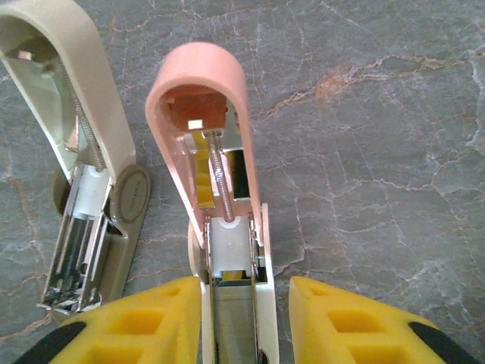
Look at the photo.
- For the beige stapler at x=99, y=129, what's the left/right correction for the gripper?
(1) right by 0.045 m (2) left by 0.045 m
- (2) left by 0.045 m
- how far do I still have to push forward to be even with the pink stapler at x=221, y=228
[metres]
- 0.014 m
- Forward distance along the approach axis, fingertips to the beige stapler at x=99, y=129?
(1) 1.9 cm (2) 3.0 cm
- (1) 1.9 cm
